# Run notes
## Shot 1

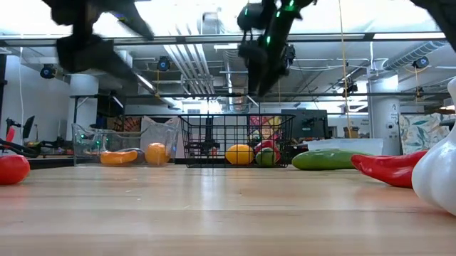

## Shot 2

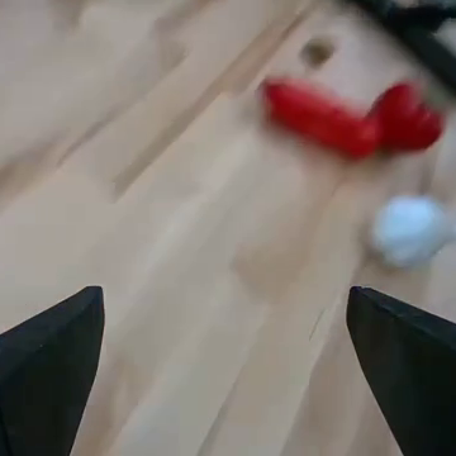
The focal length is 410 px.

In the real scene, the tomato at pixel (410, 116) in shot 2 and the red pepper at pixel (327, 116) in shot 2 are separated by 8 cm, point to point.
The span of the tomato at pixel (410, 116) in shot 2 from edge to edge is 7 cm.
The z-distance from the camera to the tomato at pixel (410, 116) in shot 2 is 37 cm.
